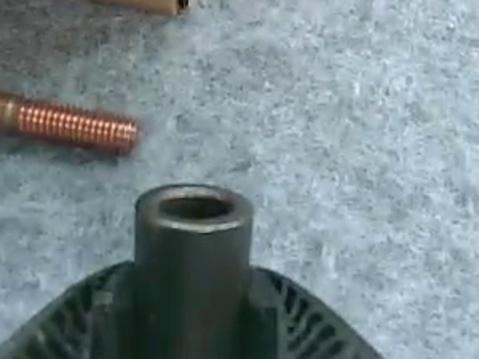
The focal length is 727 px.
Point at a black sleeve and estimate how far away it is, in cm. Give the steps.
Pixel: (189, 299)
Endpoints: (133, 301), (241, 309)
Size in the image = √((241 - 133)² + (309 - 301)²) = 108 px
True size ≈ 1.7 cm
Depth = focal length × true size / size in the image = 727 × 1.7 / 108 = 11.4 cm
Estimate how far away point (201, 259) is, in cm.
10.9
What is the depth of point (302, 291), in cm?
11.7
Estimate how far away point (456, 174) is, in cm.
17.3
